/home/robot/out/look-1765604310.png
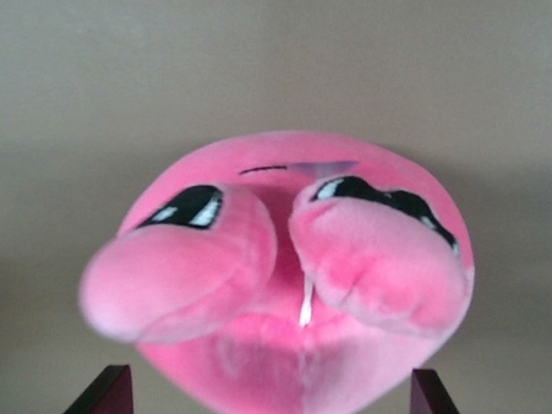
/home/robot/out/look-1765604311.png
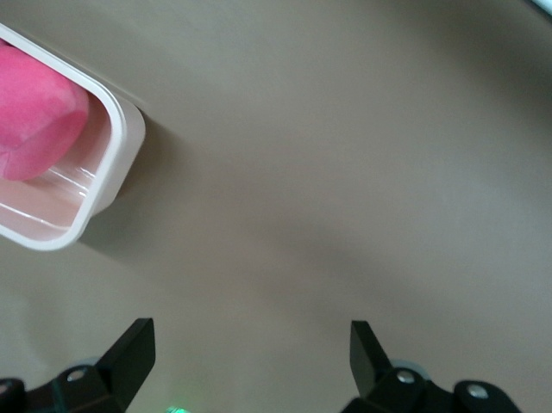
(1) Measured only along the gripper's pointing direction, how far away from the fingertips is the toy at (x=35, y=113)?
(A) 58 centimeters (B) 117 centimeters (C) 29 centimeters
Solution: C
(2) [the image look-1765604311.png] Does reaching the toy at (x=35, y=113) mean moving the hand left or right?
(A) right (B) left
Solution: B
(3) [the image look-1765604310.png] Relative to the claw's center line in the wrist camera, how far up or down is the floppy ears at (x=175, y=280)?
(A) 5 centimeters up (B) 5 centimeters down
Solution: A
